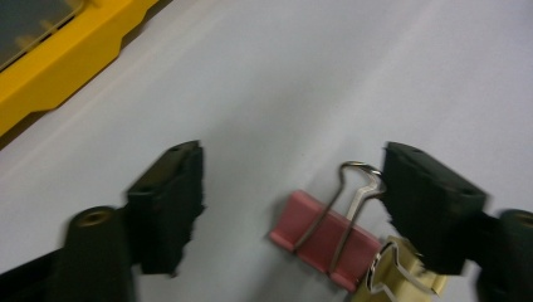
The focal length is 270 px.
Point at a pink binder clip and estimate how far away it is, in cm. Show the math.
Location: (318, 234)
Endpoints: (294, 191), (374, 236)
Size in the image = √((374 - 294)² + (236 - 191)²) = 92 px
Actual size ≈ 3.9 cm
Distance from the camera = focal length · actual size / size in the image = 270 · 3.9 / 92 = 11.4 cm
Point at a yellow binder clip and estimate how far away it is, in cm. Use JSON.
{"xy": [399, 281], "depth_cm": 10.9}
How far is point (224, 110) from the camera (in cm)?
15.6
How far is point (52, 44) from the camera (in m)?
0.14
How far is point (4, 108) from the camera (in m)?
0.14
